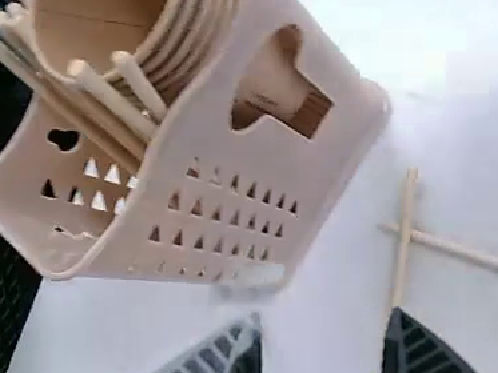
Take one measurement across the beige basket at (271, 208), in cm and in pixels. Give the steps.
Real span ≈ 13.3 cm
Opposite edges: (80, 275), (315, 23)
Span in pixels = sqrt((315 - 80)^2 + (275 - 23)^2) = 345 px
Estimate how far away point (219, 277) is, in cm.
29.8
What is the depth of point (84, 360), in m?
0.41
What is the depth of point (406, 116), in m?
0.32
